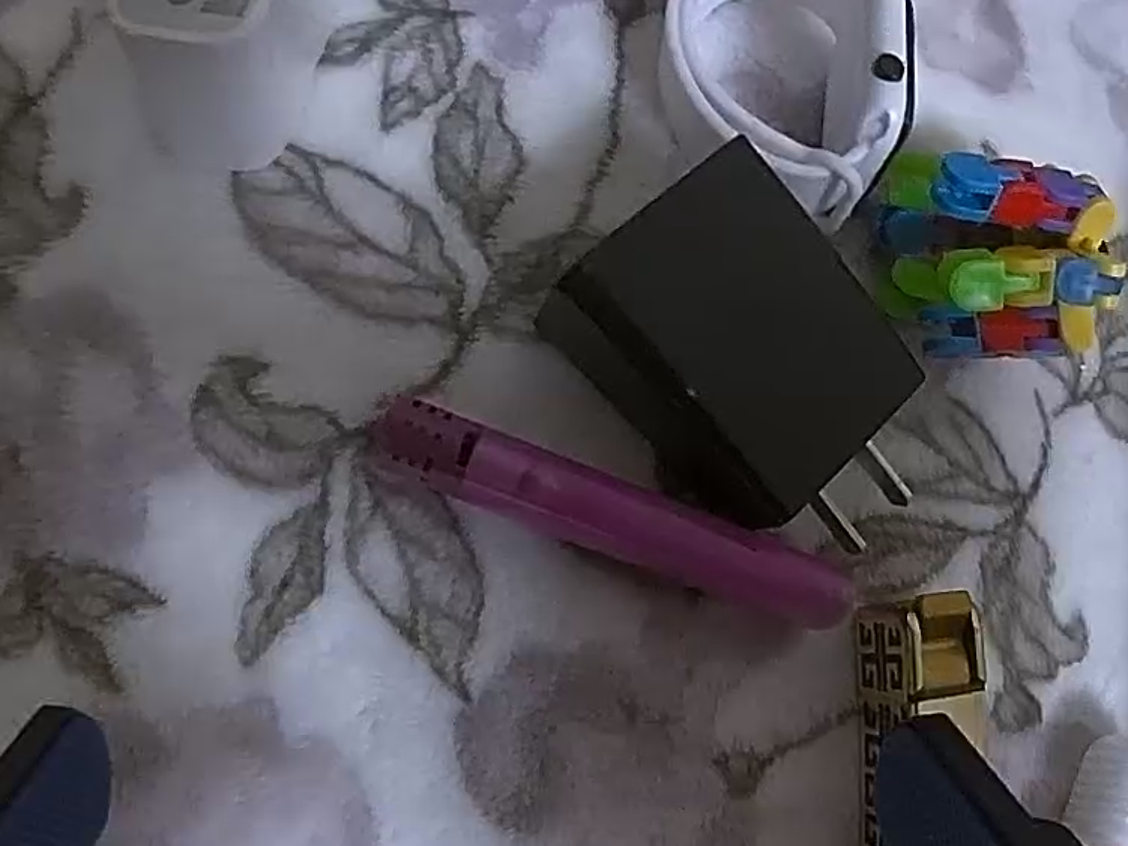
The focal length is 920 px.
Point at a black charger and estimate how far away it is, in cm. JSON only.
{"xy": [733, 326], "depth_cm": 13.4}
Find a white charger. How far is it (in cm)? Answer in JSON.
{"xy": [223, 18], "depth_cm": 12.4}
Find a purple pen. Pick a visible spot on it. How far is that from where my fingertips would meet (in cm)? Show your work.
Where the fingertips would meet: at (482, 683), depth: about 13.1 cm
Purple pen: at (606, 507), depth: about 13.9 cm
Ahead = object depth - fingertip depth = 13.9 - 13.1 = 0.8 cm
Right of the fingertips: about 1.9 cm
Down from the fingertips: about -2.5 cm
Total distance = sqrt(ahead^2 + right^2 + down^2) = sqrt(0.8^2 + 1.9^2 + (-2.5)^2) = 3.2 cm
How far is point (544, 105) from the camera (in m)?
0.168
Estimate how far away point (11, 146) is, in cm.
15.9
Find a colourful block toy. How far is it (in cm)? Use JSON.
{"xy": [996, 259], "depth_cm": 13.7}
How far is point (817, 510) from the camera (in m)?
0.146
